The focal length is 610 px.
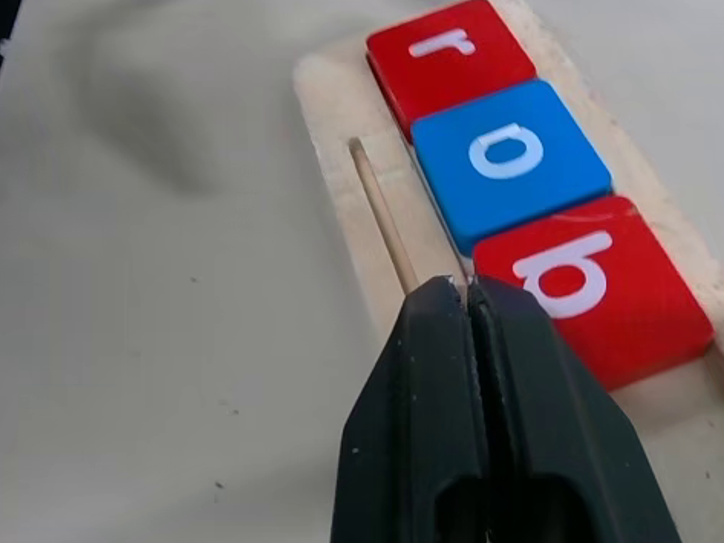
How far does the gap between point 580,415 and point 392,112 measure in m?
0.085

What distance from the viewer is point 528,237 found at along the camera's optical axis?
0.105 meters

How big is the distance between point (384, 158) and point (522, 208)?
0.032 meters

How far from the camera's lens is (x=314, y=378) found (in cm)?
11.2

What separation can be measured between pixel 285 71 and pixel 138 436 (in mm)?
93

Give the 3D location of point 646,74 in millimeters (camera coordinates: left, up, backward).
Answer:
(-65, 45, -131)

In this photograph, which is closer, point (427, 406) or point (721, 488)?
point (427, 406)

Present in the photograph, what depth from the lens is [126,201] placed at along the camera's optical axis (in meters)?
0.143

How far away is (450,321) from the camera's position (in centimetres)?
7.6

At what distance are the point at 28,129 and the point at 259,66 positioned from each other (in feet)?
0.211

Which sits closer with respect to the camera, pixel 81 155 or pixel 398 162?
pixel 398 162

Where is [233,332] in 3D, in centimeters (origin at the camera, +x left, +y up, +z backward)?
(2.5, -1.2, -12.0)

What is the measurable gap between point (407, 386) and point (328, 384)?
44 mm

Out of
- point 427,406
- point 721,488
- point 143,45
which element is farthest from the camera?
point 143,45

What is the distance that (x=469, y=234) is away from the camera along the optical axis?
10.7 centimetres

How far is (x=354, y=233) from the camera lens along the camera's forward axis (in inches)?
4.80

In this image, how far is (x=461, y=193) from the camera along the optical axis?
0.111 meters

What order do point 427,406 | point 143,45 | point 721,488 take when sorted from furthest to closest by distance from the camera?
point 143,45 → point 721,488 → point 427,406

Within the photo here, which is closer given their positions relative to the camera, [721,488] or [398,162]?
[721,488]

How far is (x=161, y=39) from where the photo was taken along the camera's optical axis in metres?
0.171

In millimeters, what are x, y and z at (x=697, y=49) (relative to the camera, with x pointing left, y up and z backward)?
(-78, 51, -132)

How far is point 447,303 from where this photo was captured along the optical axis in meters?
0.081

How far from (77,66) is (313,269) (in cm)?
10.5
